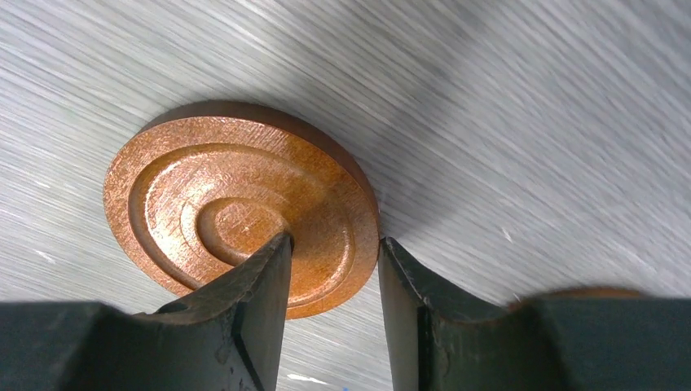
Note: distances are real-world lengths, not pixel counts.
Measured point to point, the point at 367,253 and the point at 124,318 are 4.3 inches apart.
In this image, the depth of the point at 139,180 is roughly 5.2 inches.
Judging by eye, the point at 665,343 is 1.2 inches from the camera.
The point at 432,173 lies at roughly 5.1 inches from the camera.
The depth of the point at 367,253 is 5.7 inches.
